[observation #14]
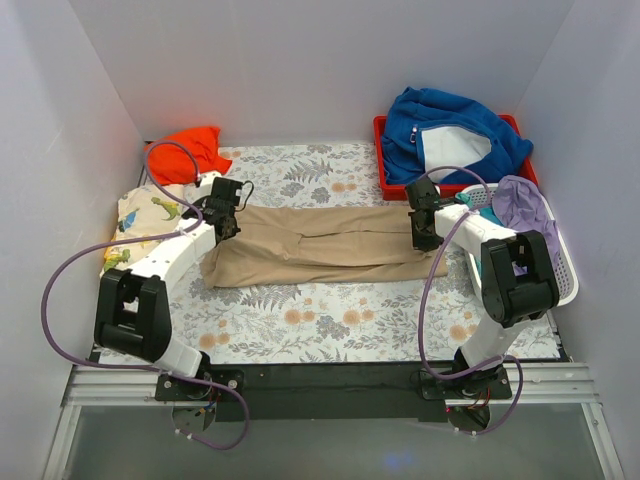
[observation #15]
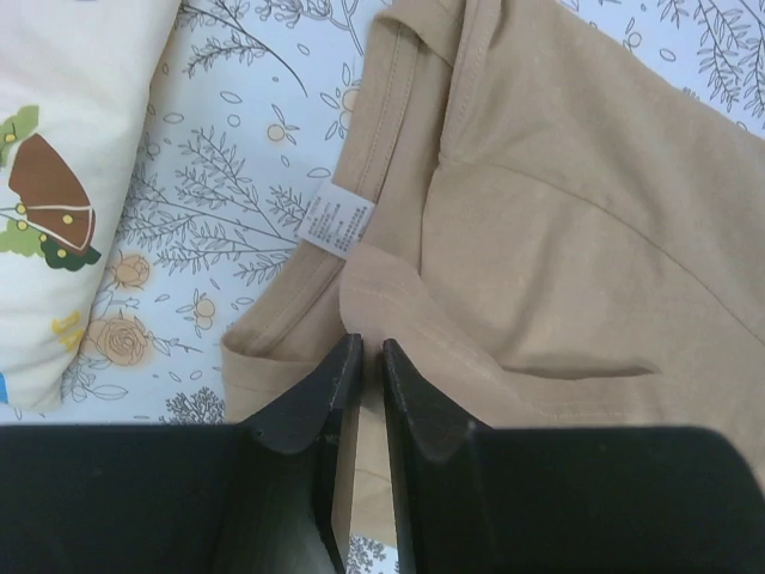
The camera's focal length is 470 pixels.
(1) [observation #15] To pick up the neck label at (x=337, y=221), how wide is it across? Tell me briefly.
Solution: About 3.0 cm.
